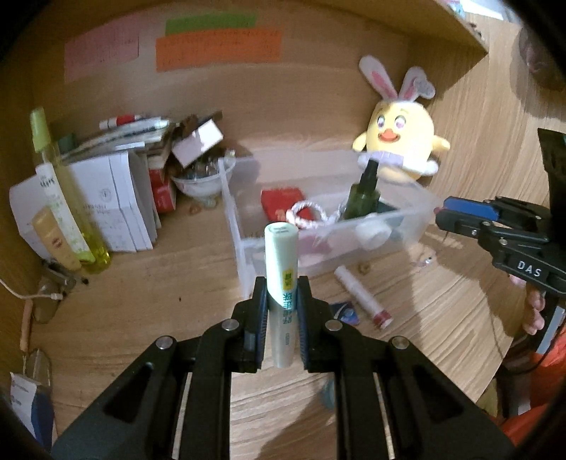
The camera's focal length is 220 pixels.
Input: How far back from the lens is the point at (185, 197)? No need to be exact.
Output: About 33 centimetres.
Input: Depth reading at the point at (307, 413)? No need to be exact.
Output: It's roughly 12 centimetres from the lens.
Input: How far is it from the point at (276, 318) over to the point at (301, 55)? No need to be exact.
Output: Around 41 centimetres.
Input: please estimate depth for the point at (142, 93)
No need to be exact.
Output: It's 24 centimetres away.
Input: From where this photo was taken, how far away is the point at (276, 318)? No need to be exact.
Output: Looks like 11 centimetres.
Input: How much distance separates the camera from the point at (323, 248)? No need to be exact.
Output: The depth is 20 centimetres.
